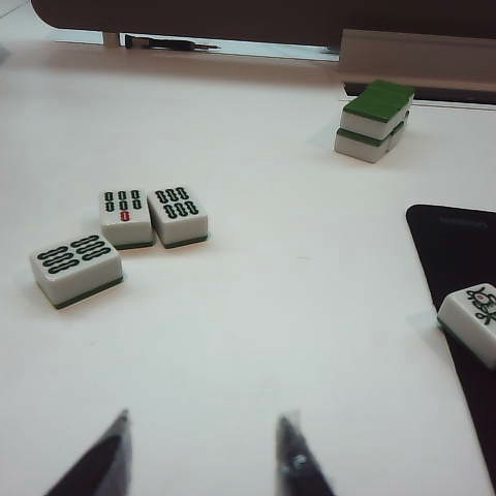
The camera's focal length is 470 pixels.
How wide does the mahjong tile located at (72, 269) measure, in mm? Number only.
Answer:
51
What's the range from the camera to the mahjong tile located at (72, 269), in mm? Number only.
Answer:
281
